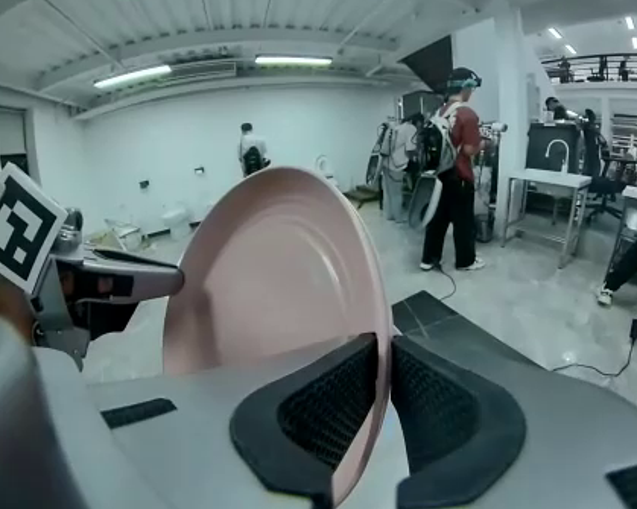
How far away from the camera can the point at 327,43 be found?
2.46 meters

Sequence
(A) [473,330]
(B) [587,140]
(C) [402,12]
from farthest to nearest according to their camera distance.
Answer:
(C) [402,12], (B) [587,140], (A) [473,330]

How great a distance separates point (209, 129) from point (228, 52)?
4.542 feet

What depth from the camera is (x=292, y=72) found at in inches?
136.57

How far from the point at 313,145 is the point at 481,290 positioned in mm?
4039

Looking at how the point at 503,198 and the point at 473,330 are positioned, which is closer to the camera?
the point at 473,330

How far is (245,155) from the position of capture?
10.616 ft

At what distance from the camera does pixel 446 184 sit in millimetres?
1406

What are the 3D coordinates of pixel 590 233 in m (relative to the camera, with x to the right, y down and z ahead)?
(2.405, -0.101, 1.141)

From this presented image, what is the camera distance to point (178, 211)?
12.541ft

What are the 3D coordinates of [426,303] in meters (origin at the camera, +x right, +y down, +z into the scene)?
(0.210, 0.103, 0.423)

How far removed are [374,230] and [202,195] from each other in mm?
3226

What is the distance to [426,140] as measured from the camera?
4.560 feet

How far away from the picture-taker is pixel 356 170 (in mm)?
4777

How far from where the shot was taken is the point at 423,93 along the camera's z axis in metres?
2.81

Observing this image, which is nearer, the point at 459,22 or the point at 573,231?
the point at 573,231

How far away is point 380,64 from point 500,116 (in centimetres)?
262.8

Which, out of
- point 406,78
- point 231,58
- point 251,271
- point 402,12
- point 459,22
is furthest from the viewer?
point 406,78

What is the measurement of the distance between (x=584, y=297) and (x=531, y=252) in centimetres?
75.7

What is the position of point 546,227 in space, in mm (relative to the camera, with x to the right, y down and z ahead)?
(2146, -200, 1488)

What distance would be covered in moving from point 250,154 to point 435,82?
11.349 ft

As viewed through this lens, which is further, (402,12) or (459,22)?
(402,12)

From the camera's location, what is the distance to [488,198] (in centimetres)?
199.7
